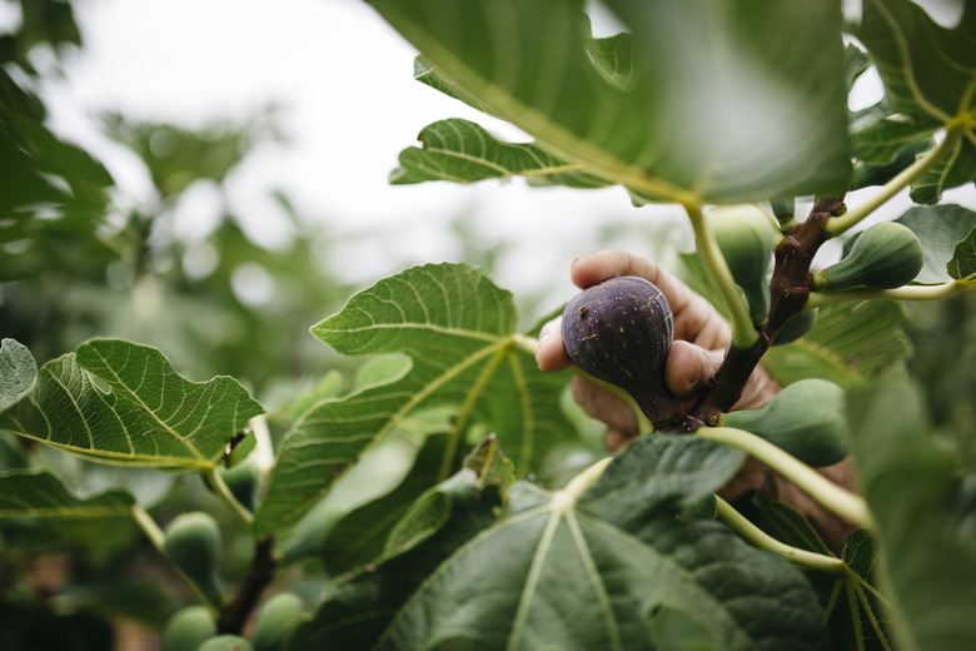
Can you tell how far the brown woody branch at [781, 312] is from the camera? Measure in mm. Roughly 306 millimeters
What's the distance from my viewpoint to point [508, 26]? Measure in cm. Roughly 24 centimeters
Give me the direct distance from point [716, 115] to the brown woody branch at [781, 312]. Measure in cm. Roughly 9 centimeters
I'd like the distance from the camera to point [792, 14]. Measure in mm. Roughly 229 millimeters
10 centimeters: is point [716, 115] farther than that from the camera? Yes
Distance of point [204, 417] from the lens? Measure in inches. Roughly 13 inches
